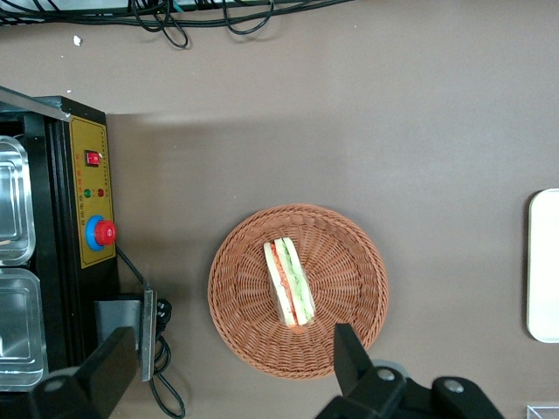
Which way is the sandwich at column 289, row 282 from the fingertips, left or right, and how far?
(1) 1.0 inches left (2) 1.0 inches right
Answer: (2) 1.0 inches right
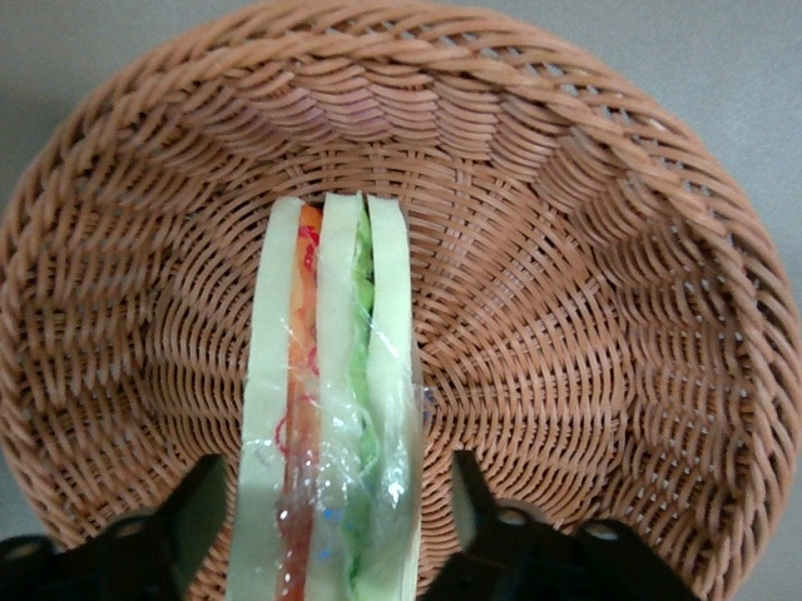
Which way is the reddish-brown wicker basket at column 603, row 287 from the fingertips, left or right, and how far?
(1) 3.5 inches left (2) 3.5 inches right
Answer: (2) 3.5 inches right
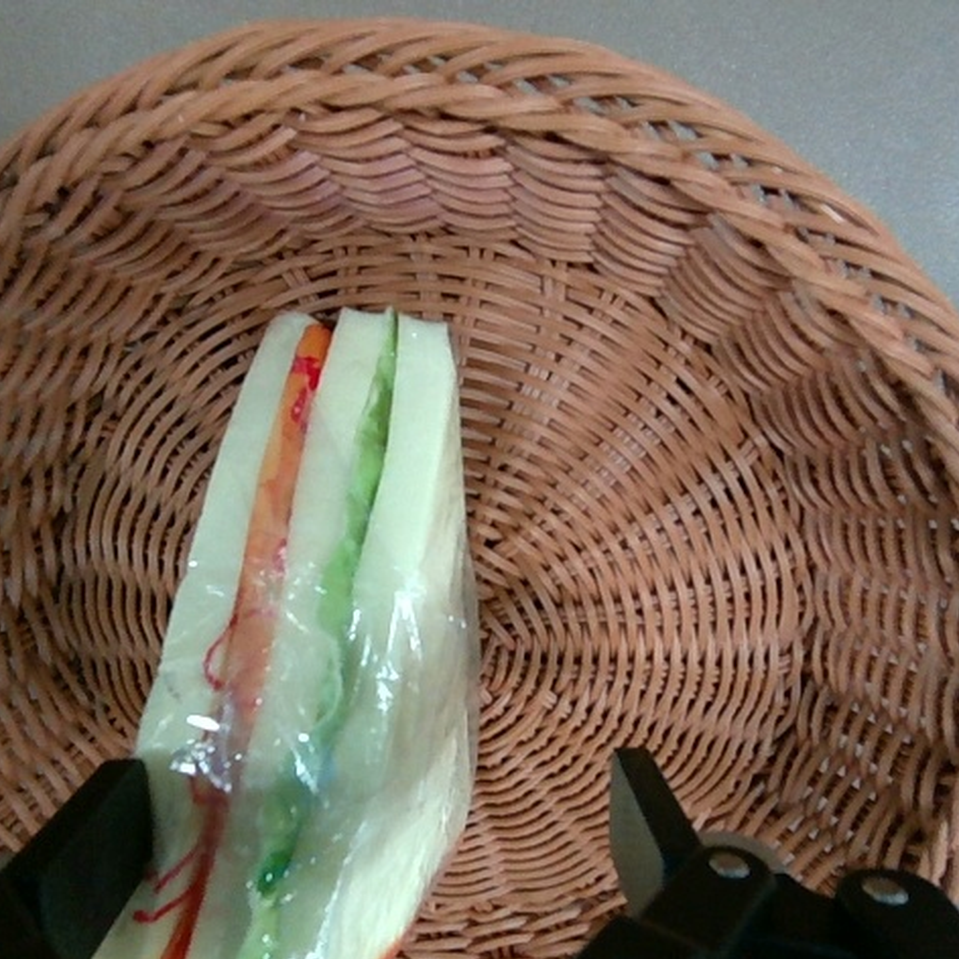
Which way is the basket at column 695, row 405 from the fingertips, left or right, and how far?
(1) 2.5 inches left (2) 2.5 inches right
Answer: (2) 2.5 inches right
